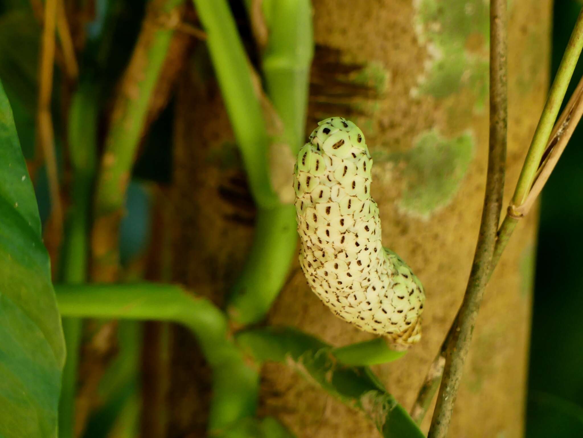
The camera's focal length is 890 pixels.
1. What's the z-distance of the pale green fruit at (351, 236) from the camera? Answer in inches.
approximately 14.2in
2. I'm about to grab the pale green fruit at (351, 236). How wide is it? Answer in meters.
approximately 0.034m
